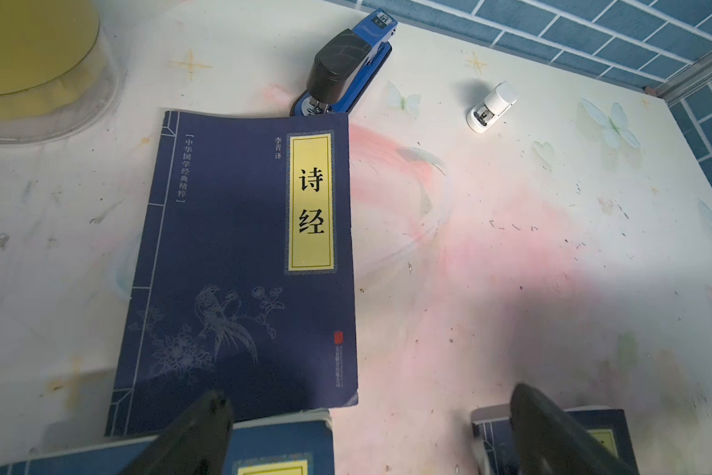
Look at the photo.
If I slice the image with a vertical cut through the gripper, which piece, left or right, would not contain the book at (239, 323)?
Right.
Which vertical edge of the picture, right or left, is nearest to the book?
Left.
